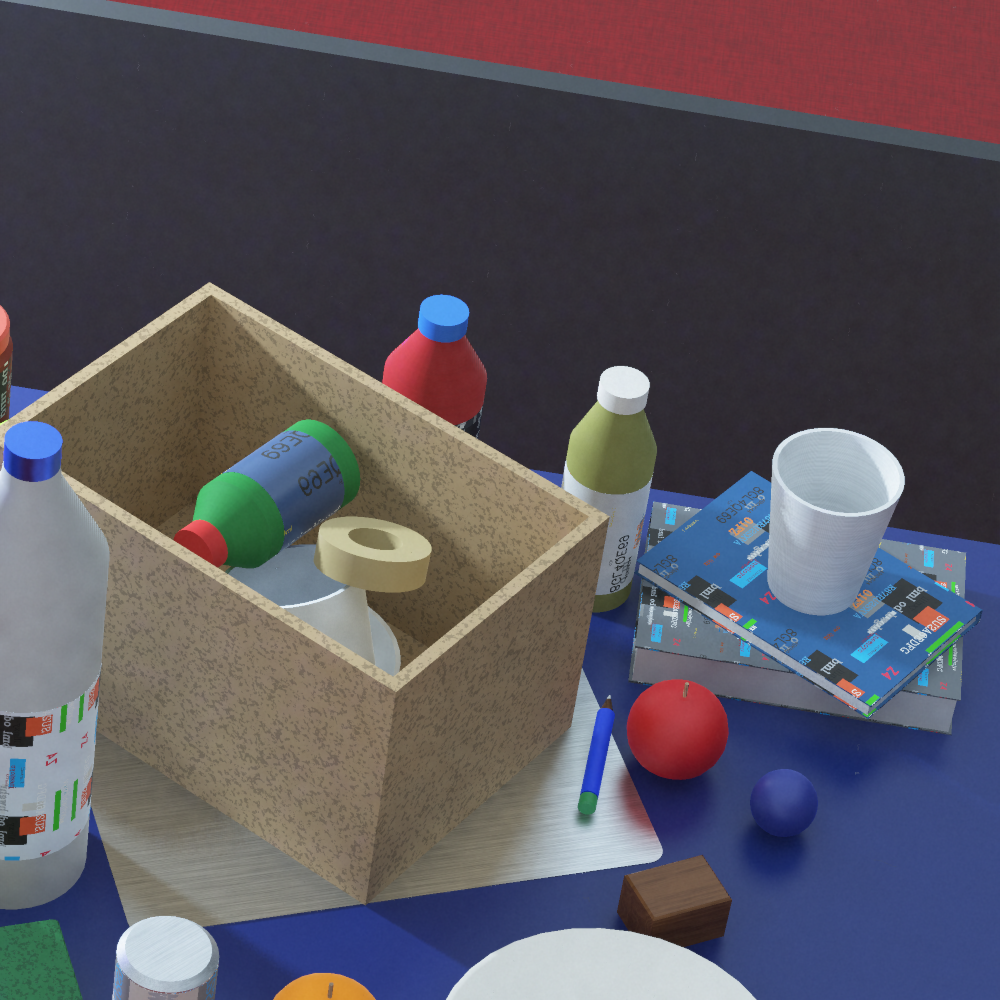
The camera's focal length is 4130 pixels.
### Along the viewing direction, how far away is the surface at (x=342, y=780) in metres?
2.31

### Is the bottle near (x=272, y=497) less than 2 m away from where the picture was taken? Answer yes or no.
No.

### is the surface at (x=67, y=316) nearer to camera compared to the book near (x=811, y=647)
Answer yes or no.
No.

